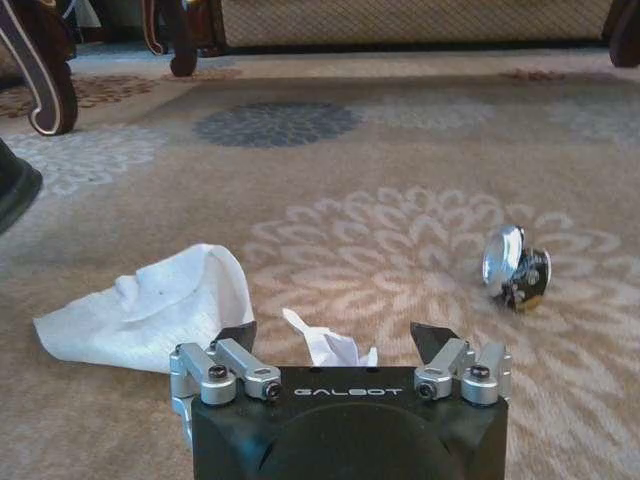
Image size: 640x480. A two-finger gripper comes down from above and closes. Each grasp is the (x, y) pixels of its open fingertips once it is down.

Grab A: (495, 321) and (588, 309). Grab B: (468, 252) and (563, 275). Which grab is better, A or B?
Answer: B

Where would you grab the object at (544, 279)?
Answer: [[471, 271], [558, 267]]

